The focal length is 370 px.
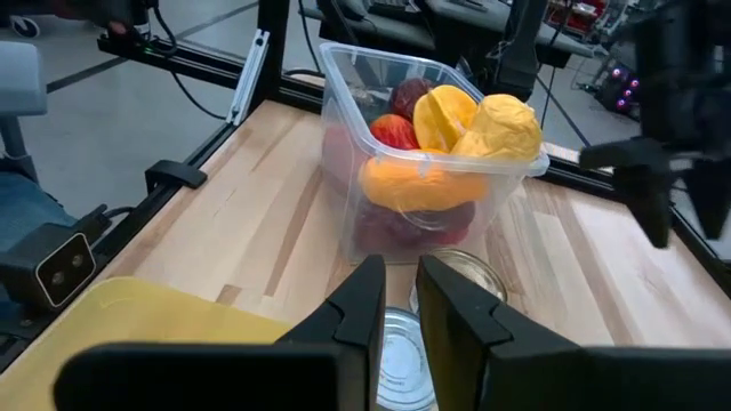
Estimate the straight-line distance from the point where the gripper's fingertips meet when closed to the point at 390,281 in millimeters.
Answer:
280

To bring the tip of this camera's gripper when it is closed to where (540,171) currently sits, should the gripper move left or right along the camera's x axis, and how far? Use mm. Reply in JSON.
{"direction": "right", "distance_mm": 134}

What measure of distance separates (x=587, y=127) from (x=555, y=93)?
0.887 meters

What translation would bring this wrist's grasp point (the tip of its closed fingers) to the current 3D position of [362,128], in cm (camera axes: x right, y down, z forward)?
(-1.3, -8.3, 19.4)

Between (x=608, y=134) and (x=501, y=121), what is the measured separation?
4.182 meters

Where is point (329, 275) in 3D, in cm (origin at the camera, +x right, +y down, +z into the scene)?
(-3.6, 6.7, 36.8)

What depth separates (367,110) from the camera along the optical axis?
19.07 inches

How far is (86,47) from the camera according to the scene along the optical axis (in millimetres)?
2474

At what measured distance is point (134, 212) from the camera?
14.48 inches

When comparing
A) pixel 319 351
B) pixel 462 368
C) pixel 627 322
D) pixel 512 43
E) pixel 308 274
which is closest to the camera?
pixel 319 351

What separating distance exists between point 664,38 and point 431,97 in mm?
202

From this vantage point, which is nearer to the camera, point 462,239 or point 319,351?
point 319,351

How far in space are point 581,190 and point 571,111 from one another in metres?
3.931

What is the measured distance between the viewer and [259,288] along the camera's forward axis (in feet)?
1.103

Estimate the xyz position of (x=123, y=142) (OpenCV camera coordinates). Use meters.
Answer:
(-1.176, -0.318, 1.790)

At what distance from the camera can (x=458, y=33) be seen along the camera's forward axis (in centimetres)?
95.8

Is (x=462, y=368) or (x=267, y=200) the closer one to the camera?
(x=462, y=368)

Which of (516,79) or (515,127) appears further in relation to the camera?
(516,79)

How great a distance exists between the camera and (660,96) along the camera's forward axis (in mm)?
322

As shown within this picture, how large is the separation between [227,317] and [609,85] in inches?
213.84

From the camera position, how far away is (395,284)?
380 millimetres

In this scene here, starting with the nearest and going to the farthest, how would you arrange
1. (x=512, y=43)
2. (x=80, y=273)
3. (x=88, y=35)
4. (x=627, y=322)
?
1. (x=80, y=273)
2. (x=627, y=322)
3. (x=512, y=43)
4. (x=88, y=35)

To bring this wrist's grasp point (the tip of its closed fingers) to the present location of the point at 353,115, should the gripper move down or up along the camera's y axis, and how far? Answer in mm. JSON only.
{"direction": "up", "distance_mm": 96}

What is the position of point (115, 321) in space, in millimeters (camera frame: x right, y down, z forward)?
(-171, 78, 252)

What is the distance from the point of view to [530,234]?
510 millimetres

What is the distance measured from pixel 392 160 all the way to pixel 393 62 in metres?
0.229

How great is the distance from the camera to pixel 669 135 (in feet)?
1.041
